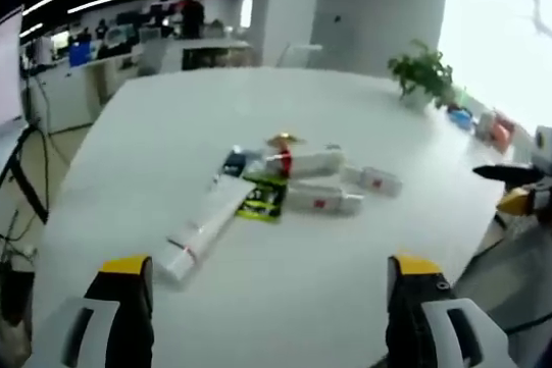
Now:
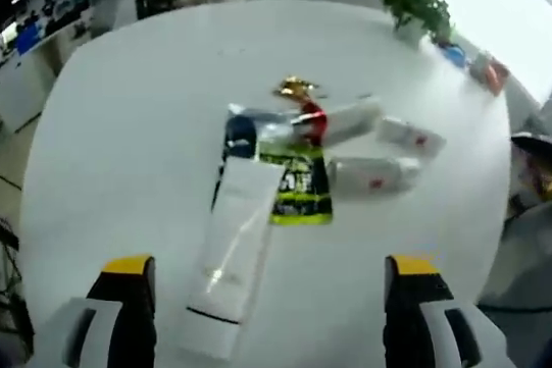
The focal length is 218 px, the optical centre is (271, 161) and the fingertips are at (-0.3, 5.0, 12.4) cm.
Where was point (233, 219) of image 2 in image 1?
[210, 206]
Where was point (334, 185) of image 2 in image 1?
[285, 200]
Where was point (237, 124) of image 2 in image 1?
[234, 158]
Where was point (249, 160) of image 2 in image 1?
[234, 177]
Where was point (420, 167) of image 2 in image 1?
[363, 198]
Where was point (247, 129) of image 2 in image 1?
[240, 161]
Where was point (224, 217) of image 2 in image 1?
[205, 205]
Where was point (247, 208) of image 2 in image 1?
[221, 202]
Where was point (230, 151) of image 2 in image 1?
[224, 171]
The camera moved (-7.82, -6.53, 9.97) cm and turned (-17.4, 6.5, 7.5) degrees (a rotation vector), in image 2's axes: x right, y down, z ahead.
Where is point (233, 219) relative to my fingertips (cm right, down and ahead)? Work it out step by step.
Match in image 1: (210, 206)
Lens distortion: small
Corrected for the turn = (210, 206) rotated by (17.4, -6.5, -7.5) degrees = (186, 149)
Parallax in y = 149 - 219 = -70 px
Pixels from centre = 149 - 161 = -12 px
Depth = (focal length * move down - pixels from centre * move ahead) / parallax = (218 * (-6.53) - (-12) * 9.97) / (-70) = (-1423.54 - (-119.64)) / (-70) = -1303.9 / (-70) = 18.6 cm
Right of the camera ~ -3.3 cm
Down from the camera ~ 5.1 cm
From the fingertips = (right, down, depth) - fingertips = (-3.3, 5.1, 18.6) - (-0.3, 5.0, 12.4) = (-3.0, 0.1, 6.2) cm
Between the fingers? no
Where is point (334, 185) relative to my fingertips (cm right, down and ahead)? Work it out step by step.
Match in image 1: (285, 200)
Lens distortion: small
Corrected for the turn = (285, 200) rotated by (17.4, -6.5, -7.5) degrees = (261, 133)
Parallax in x = 261 - 334 = -73 px
Pixels from centre = 261 - 271 = -10 px
Depth = (focal length * move right - pixels from centre * move ahead) / parallax = (218 * (-7.82) - (-10) * 9.97) / (-73) = (-1704.76 - (-99.7)) / (-73) = -1605.06 / (-73) = 22.0 cm
Right of the camera ~ 6.5 cm
Down from the camera ~ 2.4 cm
From the fingertips = (right, down, depth) - fingertips = (6.5, 2.4, 22.0) - (-0.3, 5.0, 12.4) = (6.8, -2.6, 9.6) cm
Between the fingers? no
